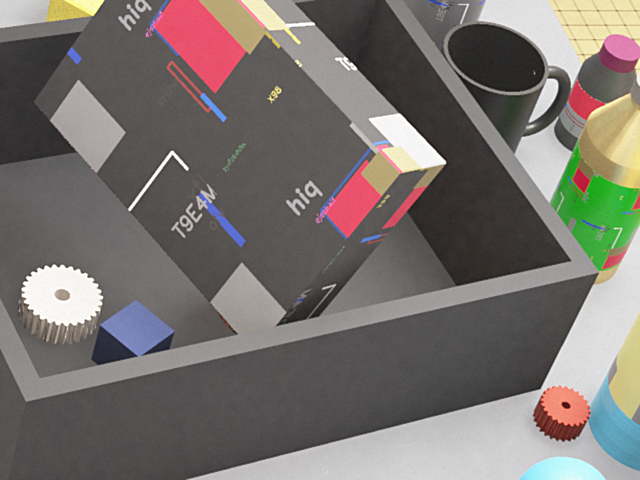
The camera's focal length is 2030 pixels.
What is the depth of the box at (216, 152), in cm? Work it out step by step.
Real size ≈ 16.7 cm
Endpoints: (141, 224), (332, 43)
Size in pixels = √((332 - 141)² + (224 - 43)²) = 263 px
Depth = focal length × real size / size in pixels = 2030 × 16.7 / 263 = 128.9 cm
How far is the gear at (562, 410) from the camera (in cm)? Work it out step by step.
Real size ≈ 3.7 cm
Endpoints: (550, 437), (573, 389)
Size in pixels = √((573 - 550)² + (437 - 389)²) = 53 px
Depth = focal length × real size / size in pixels = 2030 × 3.7 / 53 = 141.7 cm
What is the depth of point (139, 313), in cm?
130.9
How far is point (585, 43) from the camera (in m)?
3.063
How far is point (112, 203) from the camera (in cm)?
142.1
